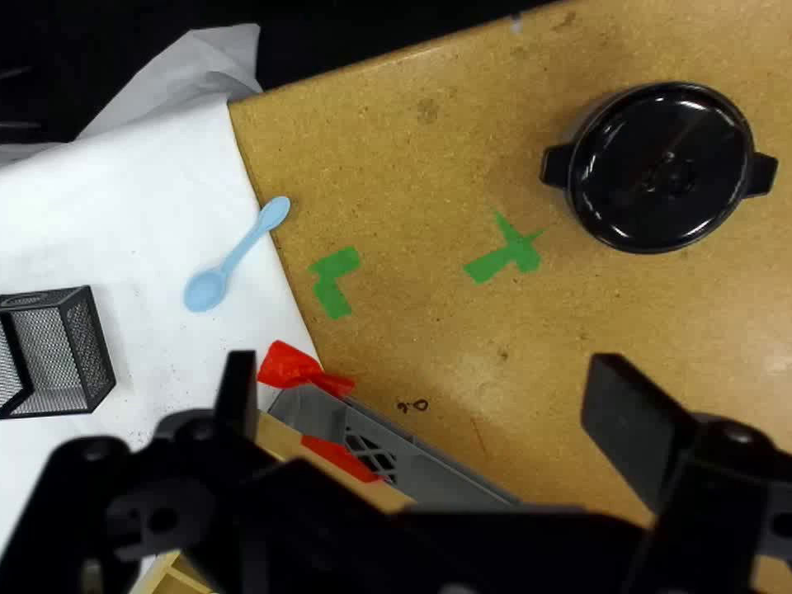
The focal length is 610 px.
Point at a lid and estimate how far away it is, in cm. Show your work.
Pixel: (658, 148)
Edge pixels: (608, 100), (707, 234)
Span in the image = √((707 − 608)² + (234 − 100)²) = 167 px
True span ≈ 12.3 cm
Distance = focal length × true span / span in the image = 610 × 12.3 / 167 = 44.9 cm
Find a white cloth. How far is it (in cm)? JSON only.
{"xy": [156, 181], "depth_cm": 55.9}
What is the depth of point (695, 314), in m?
0.543
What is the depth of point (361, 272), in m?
0.566
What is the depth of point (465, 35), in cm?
49.1
